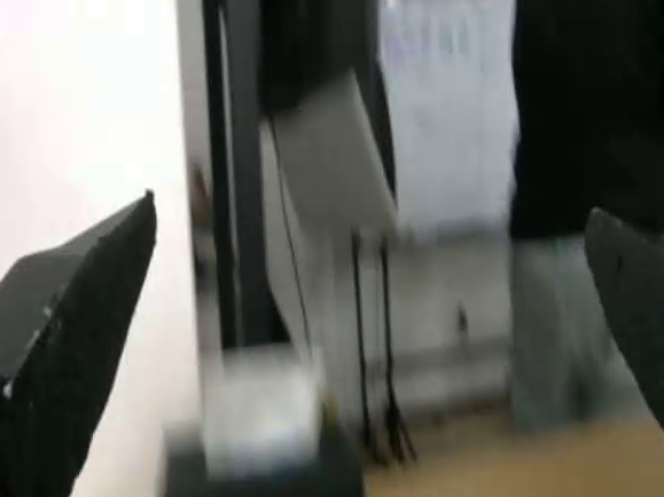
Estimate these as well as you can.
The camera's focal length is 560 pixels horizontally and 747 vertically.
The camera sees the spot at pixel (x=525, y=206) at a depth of 1247 millimetres.
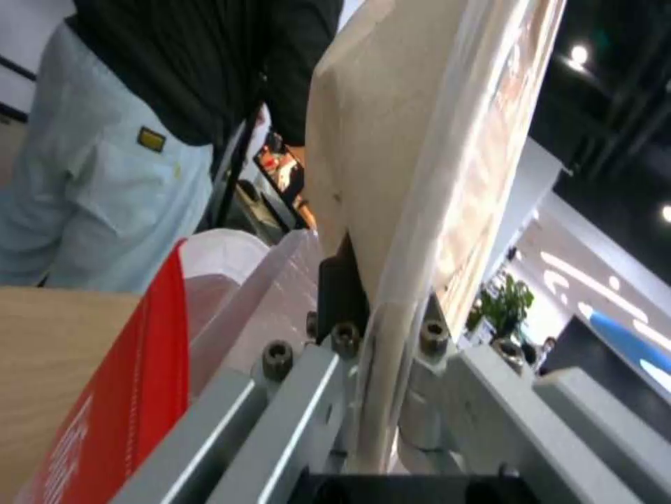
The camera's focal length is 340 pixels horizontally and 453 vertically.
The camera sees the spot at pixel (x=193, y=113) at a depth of 733 millimetres.
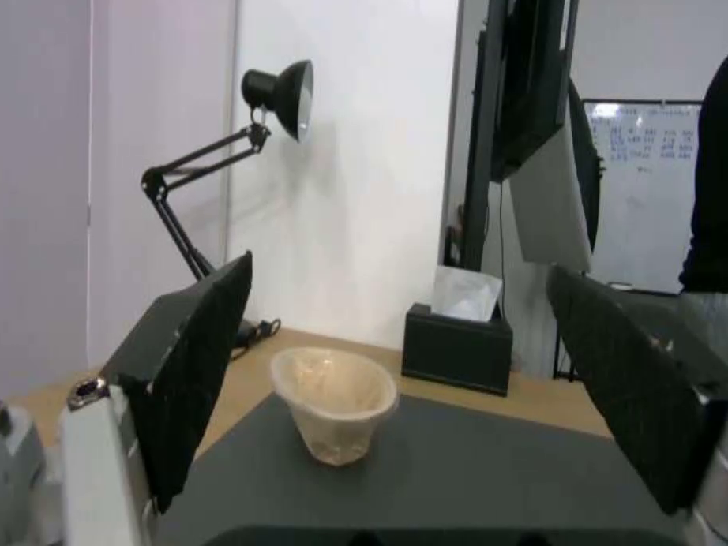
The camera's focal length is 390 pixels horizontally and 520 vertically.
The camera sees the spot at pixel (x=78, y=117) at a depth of 975 millimetres.
